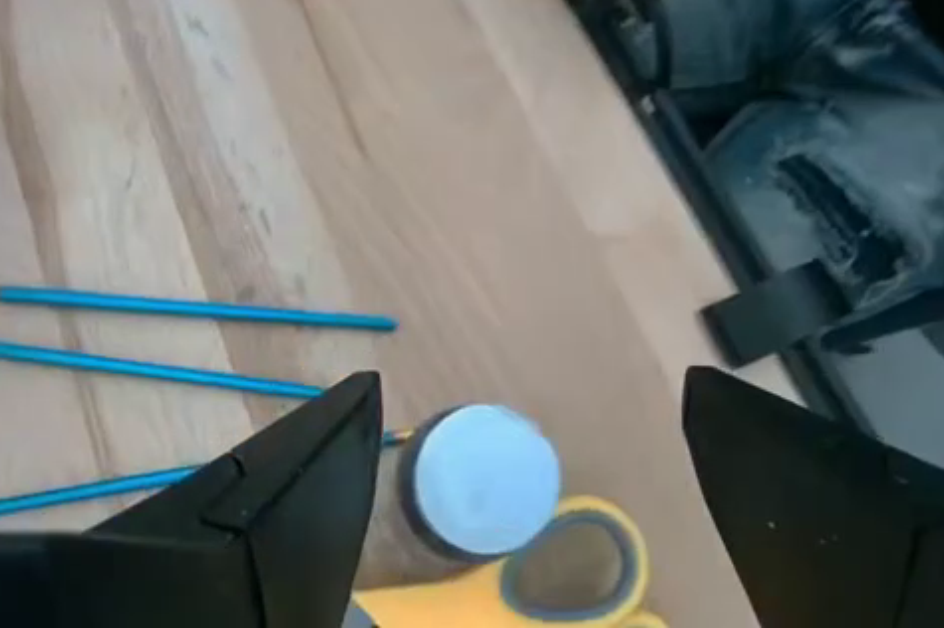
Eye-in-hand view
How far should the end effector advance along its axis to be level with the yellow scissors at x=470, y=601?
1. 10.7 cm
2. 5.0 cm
2.
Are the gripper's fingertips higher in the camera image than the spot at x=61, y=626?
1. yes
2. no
1.
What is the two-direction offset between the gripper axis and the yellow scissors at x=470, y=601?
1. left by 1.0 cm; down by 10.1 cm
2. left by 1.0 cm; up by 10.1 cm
1.
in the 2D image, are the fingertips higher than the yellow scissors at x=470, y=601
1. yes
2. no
1.
